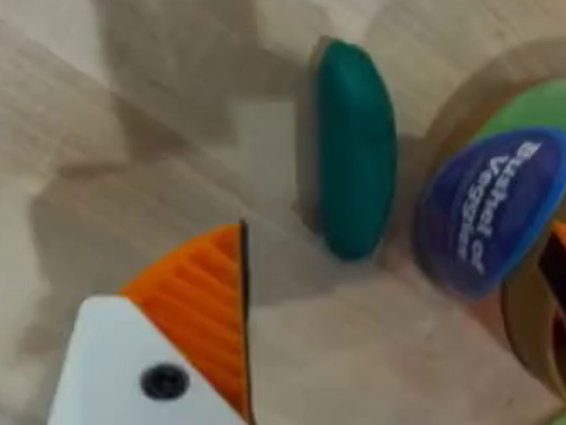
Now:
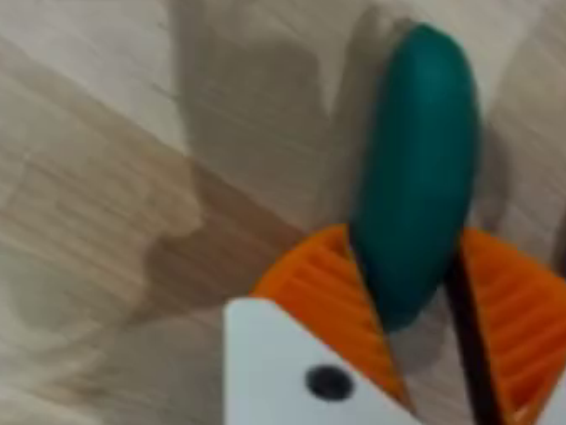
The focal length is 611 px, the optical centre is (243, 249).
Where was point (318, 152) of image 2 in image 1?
[271, 130]
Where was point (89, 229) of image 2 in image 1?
[106, 188]
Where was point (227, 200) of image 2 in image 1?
[206, 167]
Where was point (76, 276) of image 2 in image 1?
[96, 224]
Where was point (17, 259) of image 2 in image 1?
[53, 211]
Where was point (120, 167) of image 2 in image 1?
[128, 141]
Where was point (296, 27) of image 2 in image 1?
[252, 40]
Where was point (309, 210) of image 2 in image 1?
[267, 174]
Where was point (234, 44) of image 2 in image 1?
[209, 52]
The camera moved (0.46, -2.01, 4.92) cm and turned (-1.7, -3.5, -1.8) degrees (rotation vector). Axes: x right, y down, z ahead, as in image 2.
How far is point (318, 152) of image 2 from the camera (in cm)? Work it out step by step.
In image 1: (271, 130)
Lens distortion: small
Without the rotation = (271, 130) rotated by (1.7, 3.5, 1.8) degrees = (313, 112)
Shift in y = 112 - 152 = -40 px
Pixels from centre = 112 - 249 = -137 px
Depth = (focal length * move down - pixels from centre * move ahead) / shift = (611 * (-2.01) - (-137) * 4.92) / (-40) = (-1228.11 - (-674.04)) / (-40) = -554.07 / (-40) = 13.9 cm
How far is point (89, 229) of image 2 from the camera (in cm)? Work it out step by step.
In image 1: (106, 188)
Lens distortion: small
Without the rotation = (106, 188) rotated by (1.7, 3.5, 1.8) degrees = (147, 167)
Shift in y = 167 - 229 = -62 px
Pixels from centre = 167 - 249 = -82 px
Depth = (focal length * move down - pixels from centre * move ahead) / shift = (611 * (-2.01) - (-82) * 4.92) / (-62) = (-1228.11 - (-403.44)) / (-62) = -824.67 / (-62) = 13.3 cm
